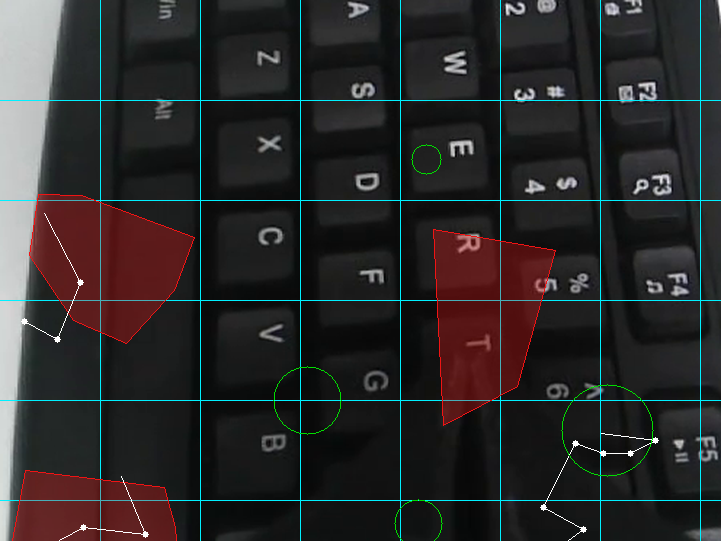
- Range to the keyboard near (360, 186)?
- 13.9 centimeters from the camera.
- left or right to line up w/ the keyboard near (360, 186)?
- That's left.
